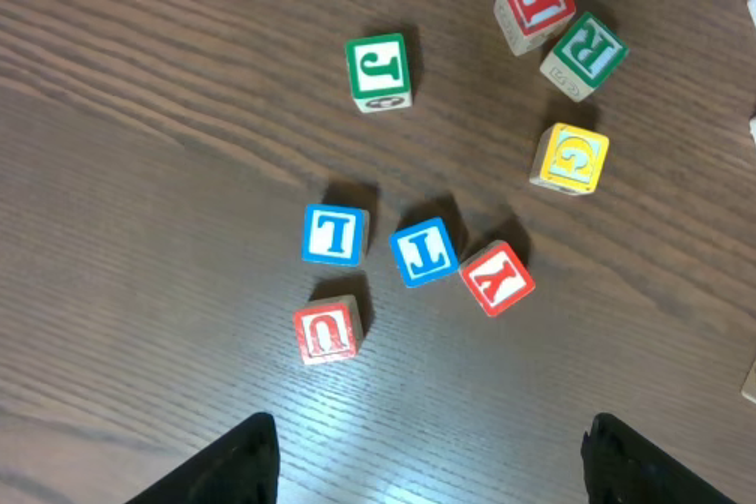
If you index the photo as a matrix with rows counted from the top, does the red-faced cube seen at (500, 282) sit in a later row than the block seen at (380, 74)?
yes
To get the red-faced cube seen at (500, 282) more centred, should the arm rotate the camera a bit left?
no
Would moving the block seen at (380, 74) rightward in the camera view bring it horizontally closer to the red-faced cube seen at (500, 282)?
yes
